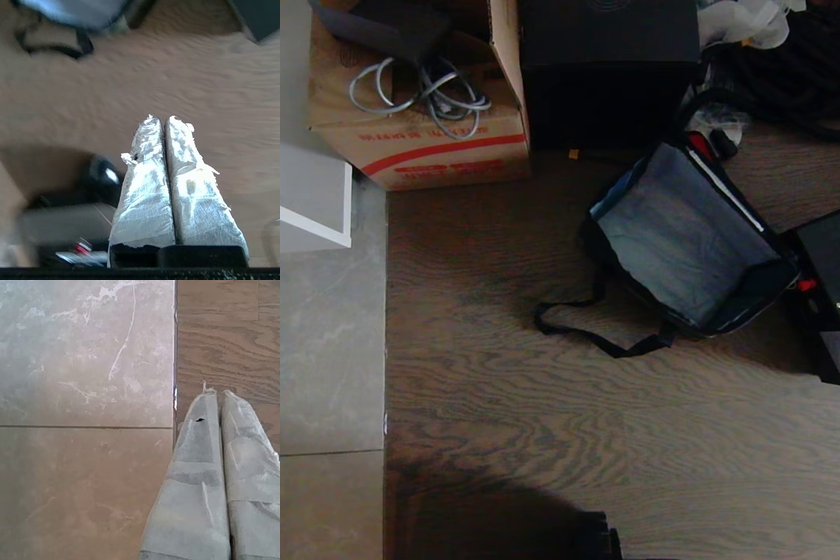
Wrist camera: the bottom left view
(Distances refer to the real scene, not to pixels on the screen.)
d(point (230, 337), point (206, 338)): 37mm.
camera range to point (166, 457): 569mm.
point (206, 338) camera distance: 576mm.
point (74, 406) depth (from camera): 588mm.
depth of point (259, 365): 566mm.
